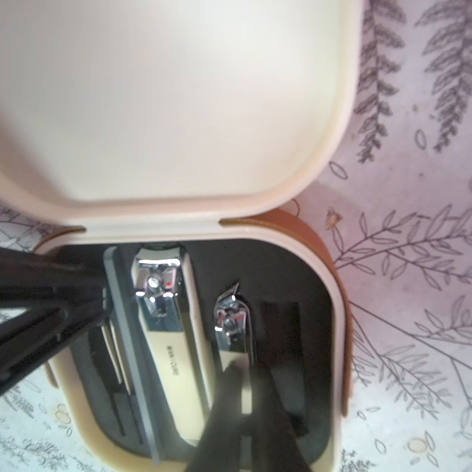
Input: What gripper opening do I need for the small clipper at pixel [162, 269]?
Output: 2.0 cm
Input: How far is the small clipper at pixel [162, 269] located from the cream case at pixel [144, 122]?
Output: 4.1 cm
Input: distance camera the cream case
Output: 7.0 cm
